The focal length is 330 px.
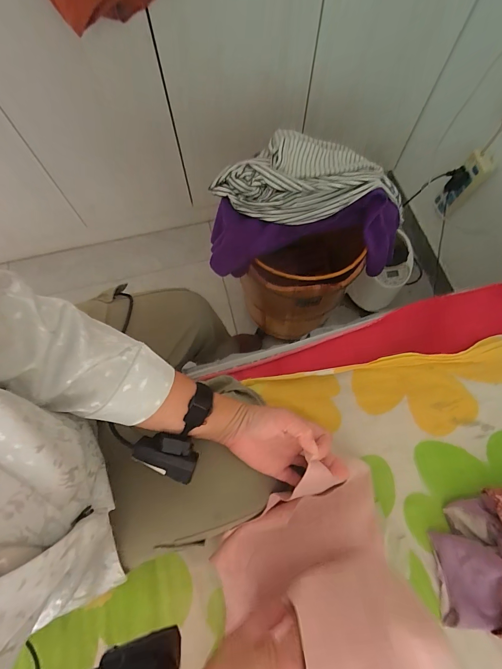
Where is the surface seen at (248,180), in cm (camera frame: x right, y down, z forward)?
(-0.4, -30.2, 64.4)

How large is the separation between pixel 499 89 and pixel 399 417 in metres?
0.709

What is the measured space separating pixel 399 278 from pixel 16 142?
3.838 feet

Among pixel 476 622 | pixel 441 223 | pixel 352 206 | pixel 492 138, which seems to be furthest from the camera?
pixel 441 223

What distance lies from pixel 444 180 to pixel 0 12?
3.576ft

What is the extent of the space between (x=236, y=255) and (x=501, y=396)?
1.846 ft

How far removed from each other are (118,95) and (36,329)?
79.9 cm

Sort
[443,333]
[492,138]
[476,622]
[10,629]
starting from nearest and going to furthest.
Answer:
1. [10,629]
2. [476,622]
3. [443,333]
4. [492,138]

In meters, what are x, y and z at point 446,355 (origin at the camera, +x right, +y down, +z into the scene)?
(0.346, 0.037, 0.583)

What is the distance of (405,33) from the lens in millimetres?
842

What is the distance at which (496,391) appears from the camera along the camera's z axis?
568 mm

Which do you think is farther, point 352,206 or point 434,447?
point 352,206

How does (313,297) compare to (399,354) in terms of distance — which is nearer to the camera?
(399,354)

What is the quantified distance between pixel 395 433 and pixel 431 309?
0.242 meters

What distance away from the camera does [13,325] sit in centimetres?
24.6

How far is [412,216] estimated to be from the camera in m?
1.068

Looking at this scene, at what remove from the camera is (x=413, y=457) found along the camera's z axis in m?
0.537

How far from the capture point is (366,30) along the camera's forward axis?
2.640ft

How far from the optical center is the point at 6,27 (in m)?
0.684

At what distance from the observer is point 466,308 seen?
617 millimetres

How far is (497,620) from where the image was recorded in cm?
44.6

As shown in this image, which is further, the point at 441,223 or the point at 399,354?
the point at 441,223

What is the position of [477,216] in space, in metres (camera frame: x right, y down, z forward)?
(0.631, -0.329, 0.914)
